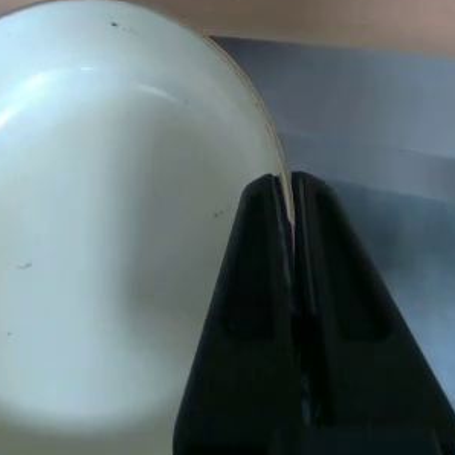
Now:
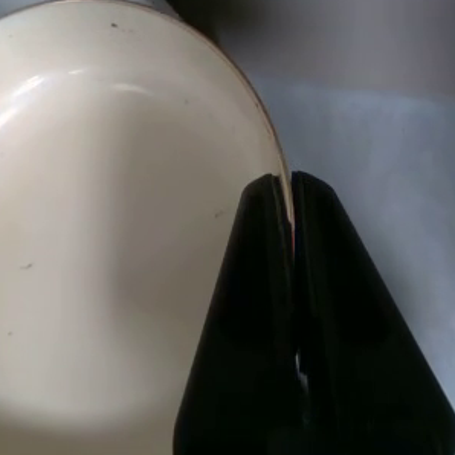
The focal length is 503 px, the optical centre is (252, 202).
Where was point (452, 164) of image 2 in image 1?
out of view
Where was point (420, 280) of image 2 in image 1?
[436, 336]
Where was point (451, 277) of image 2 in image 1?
out of view
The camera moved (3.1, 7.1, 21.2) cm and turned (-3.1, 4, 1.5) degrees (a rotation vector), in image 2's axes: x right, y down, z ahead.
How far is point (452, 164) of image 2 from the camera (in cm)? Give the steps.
Same point in image 1: out of view, so can't triangulate
Depth ≈ 67.7 cm
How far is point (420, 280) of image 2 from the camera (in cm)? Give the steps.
Same point in image 1: (436, 336)
Lens distortion: small
With the camera's turn undone = (436, 336) rotated by (3.1, -4, -1.5) degrees = (398, 300)
Parallax in x = 398 − 420 = -22 px
Pixels from centre = 398 − 252 = 146 px
Depth = (focal length × move right − pixels from centre × move ahead) ÷ parallax = (503 × 3.1 − 146 × 21.2) ÷ (-22) = (1559.3 − 3095.2) ÷ (-22) = -1535.9 ÷ (-22) = 69.8 cm
